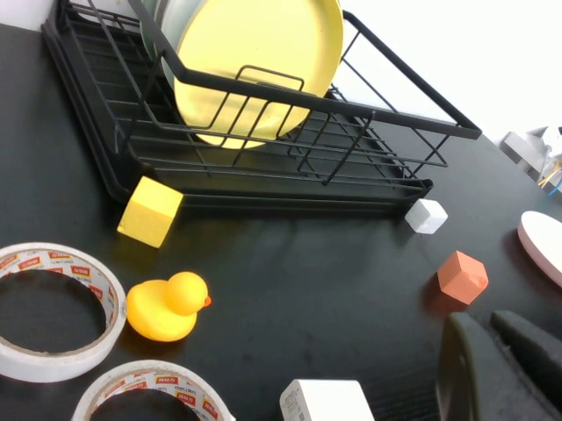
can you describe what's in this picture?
a black dish rack holding plates sits on a dark surface, with a rubber duck, rolls of tape and several coloured blocks around it.
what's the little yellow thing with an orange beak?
a rubber duck
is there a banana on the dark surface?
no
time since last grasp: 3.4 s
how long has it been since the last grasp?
3.4 s
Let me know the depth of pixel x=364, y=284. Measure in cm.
52.4 cm
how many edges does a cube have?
a cube has 12 edges.
